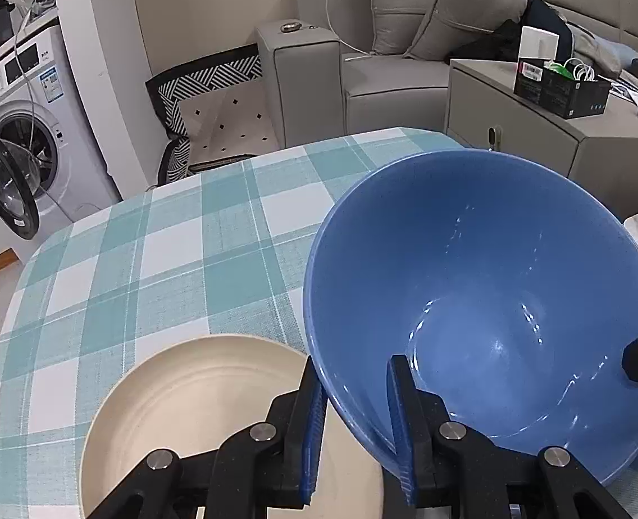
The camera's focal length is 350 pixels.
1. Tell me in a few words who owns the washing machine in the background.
Can't tell from the photo.
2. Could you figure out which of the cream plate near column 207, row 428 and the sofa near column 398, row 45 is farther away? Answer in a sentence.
From the camera's viewpoint, the farther of the cream plate near column 207, row 428 and the sofa near column 398, row 45 is the sofa.
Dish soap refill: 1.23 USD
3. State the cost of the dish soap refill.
1.23 USD
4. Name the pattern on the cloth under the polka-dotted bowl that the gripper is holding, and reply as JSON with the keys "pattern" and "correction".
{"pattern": "checked", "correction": "The bowl at the gripper is plain, not polka-dotted."}
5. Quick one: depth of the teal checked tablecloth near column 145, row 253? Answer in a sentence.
Seen from the camera, the teal checked tablecloth near column 145, row 253 lies at a depth of 36.6 centimetres.
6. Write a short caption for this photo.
Robot gripper at a bowl's rim
